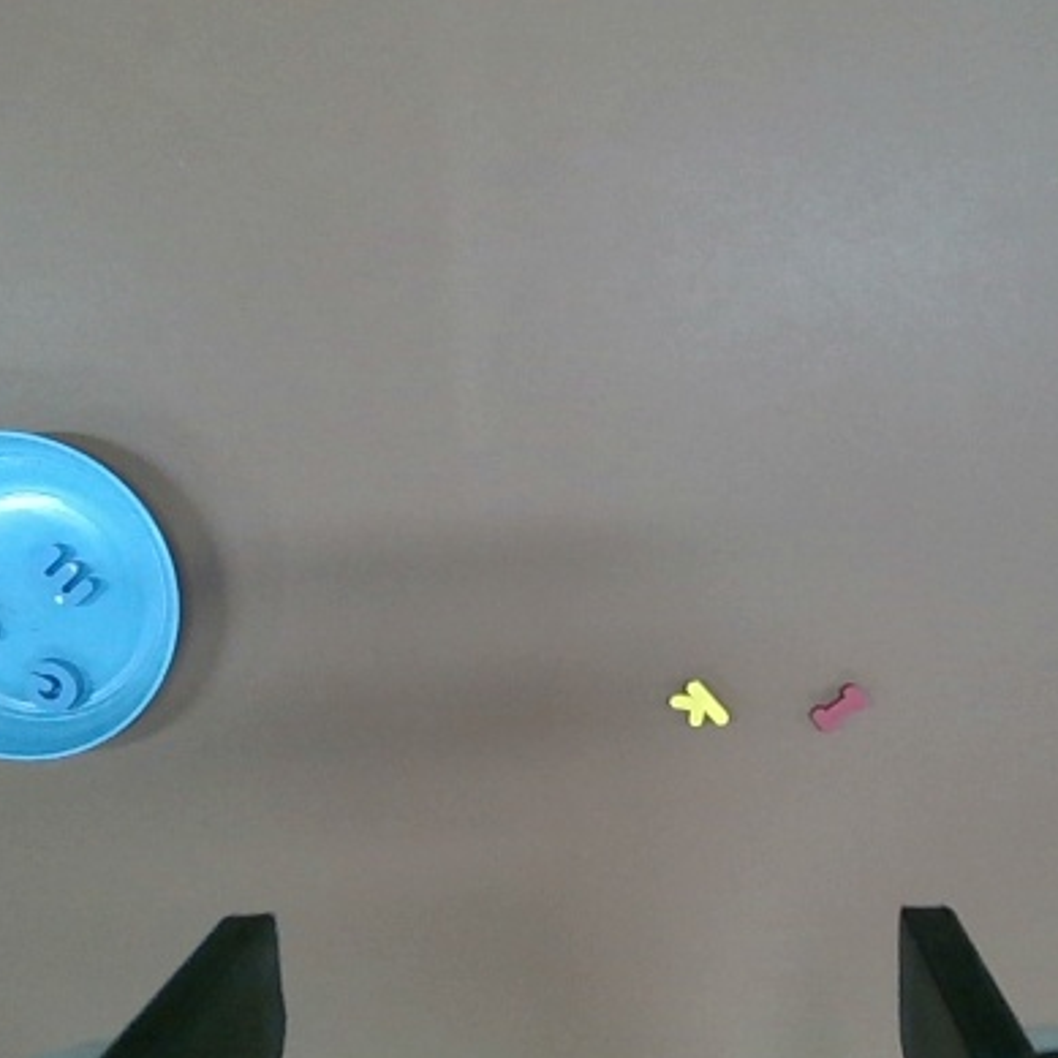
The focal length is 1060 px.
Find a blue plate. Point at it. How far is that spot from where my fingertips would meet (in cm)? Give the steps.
Where the fingertips would meet: pixel (589, 929), depth: about 16.4 cm
Blue plate: pixel (9, 575), depth: about 63.0 cm
Forward = object depth - fingertip depth = 63.0 - 16.4 = 46.6 cm
Right of the fingertips: about -38.1 cm
Down from the fingertips: about -4.2 cm
Distance = sqrt(forward^2 + right^2 + down^2) = sqrt(46.6^2 + (-38.1)^2 + (-4.2)^2) = 60.3 cm
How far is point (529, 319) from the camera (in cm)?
60.9
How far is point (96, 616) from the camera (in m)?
0.63
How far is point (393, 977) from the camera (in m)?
0.68
